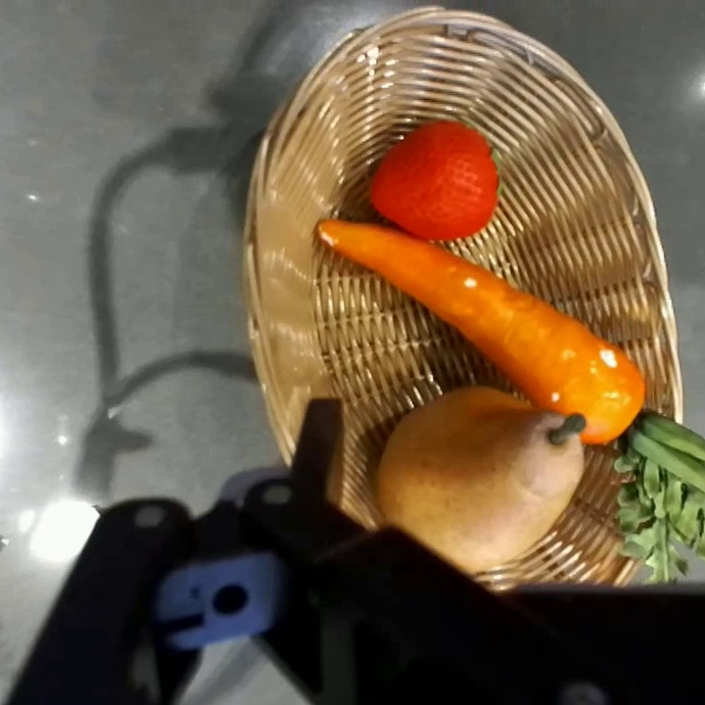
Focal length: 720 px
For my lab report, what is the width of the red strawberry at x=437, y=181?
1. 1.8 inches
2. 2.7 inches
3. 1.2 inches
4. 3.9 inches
1
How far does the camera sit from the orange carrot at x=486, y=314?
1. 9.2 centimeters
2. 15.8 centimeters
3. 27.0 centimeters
3
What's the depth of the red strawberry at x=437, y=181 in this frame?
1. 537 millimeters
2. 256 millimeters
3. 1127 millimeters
2
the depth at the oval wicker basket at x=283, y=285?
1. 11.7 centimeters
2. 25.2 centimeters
2
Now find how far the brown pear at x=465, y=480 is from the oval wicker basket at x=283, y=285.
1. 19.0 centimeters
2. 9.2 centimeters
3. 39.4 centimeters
2
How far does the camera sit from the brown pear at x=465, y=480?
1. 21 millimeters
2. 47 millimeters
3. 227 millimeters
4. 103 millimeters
3
